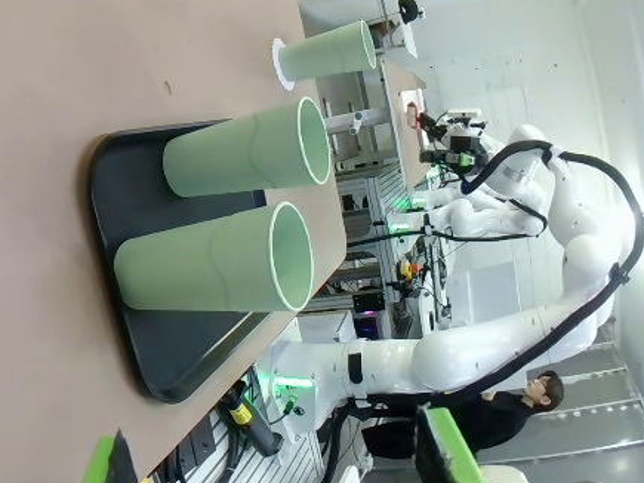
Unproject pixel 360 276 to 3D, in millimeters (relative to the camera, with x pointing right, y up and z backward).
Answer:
(171, -153, -2360)

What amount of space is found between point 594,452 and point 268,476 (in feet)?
12.08

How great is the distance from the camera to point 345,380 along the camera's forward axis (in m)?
1.07

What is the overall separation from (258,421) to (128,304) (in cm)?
48.8

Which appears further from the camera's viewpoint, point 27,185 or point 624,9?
point 624,9

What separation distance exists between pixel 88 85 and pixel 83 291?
18.3cm

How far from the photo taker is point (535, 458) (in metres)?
3.61

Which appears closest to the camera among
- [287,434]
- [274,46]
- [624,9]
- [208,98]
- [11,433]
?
[11,433]

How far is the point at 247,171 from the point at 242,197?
0.664ft

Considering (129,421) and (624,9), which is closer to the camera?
(129,421)

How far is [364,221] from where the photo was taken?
2.19 meters

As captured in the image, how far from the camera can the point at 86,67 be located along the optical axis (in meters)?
0.43

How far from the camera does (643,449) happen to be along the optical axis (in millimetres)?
3536

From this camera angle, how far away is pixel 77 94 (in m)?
0.42

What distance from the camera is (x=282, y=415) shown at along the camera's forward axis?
39.38 inches

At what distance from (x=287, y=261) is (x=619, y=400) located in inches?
182.55

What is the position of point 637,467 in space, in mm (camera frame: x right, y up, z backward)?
(2471, -1723, -3409)

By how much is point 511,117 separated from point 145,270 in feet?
14.74

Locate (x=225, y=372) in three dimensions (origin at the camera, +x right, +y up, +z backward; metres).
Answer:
(-0.114, -0.157, -0.623)

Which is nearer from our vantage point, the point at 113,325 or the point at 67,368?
the point at 67,368

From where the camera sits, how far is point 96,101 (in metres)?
0.44

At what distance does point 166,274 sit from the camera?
0.42m

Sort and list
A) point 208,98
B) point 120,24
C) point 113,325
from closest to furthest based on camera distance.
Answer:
1. point 113,325
2. point 120,24
3. point 208,98
